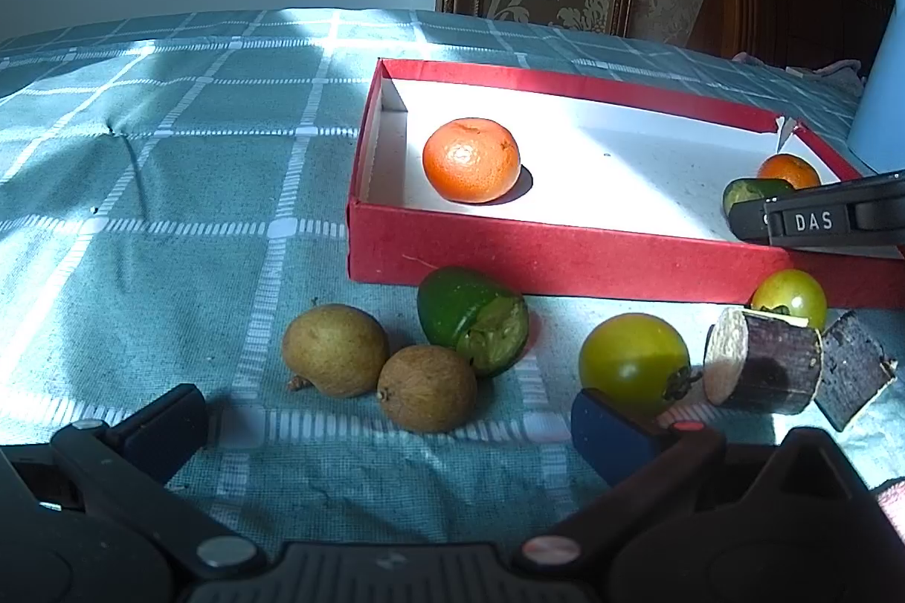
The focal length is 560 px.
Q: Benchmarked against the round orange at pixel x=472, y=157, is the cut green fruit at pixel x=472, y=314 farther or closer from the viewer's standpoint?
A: closer
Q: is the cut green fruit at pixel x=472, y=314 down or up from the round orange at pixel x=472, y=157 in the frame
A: down
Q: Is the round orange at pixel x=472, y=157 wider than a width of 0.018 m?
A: yes
